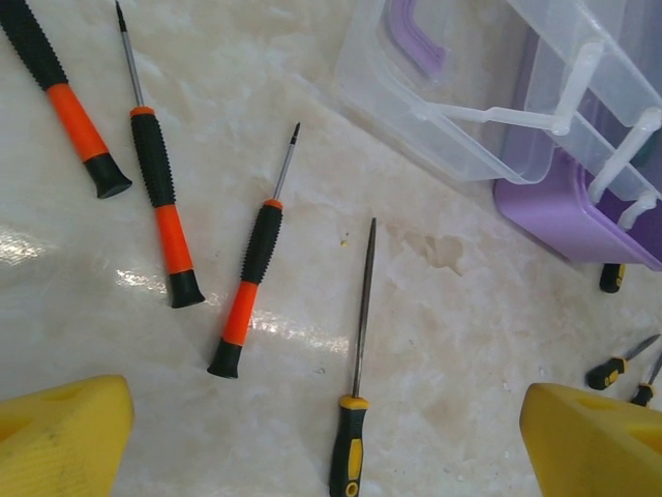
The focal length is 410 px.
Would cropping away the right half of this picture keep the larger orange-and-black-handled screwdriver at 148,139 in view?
Yes.

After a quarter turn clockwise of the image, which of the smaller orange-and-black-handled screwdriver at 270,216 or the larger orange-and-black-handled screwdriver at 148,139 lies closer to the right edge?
The larger orange-and-black-handled screwdriver.

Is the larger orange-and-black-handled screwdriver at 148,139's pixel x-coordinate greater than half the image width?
No.

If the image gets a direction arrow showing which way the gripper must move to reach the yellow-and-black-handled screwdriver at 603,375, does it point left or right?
Right.

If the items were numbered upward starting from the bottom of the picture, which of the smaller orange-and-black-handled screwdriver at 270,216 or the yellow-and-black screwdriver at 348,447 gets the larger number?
The smaller orange-and-black-handled screwdriver.

